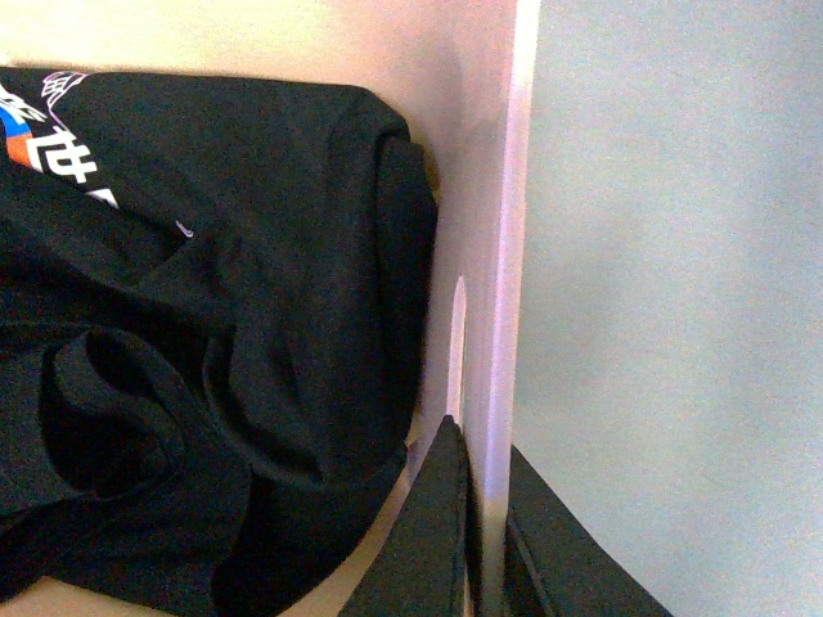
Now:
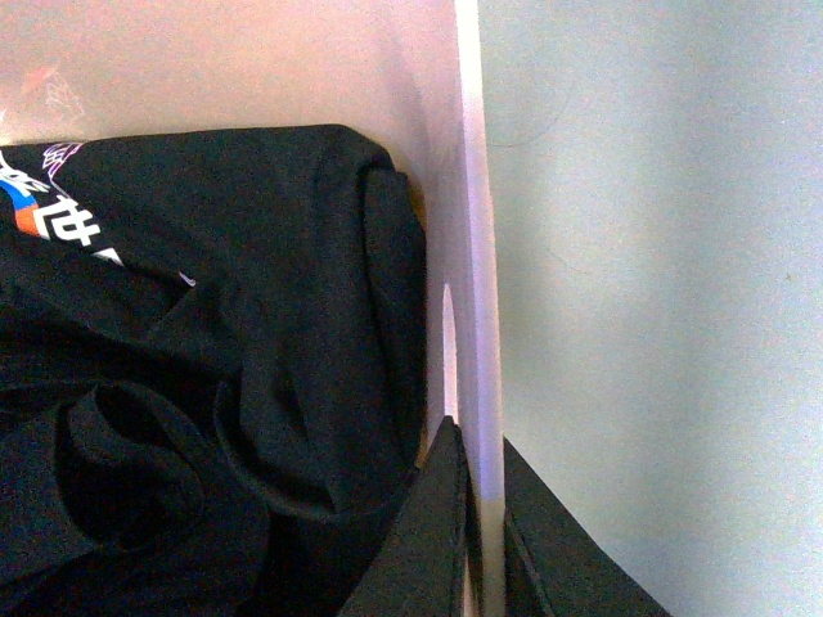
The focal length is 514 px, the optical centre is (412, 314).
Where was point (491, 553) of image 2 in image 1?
on the gripper
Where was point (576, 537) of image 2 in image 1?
on the gripper
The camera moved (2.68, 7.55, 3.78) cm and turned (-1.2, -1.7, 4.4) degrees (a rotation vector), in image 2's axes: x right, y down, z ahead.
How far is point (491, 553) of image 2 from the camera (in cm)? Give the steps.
Same point in image 1: it moves with the camera, so can't triangulate
Depth ≈ 7.5 cm
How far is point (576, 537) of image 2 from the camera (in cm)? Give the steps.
Same point in image 1: it moves with the camera, so can't triangulate
Depth ≈ 6.9 cm
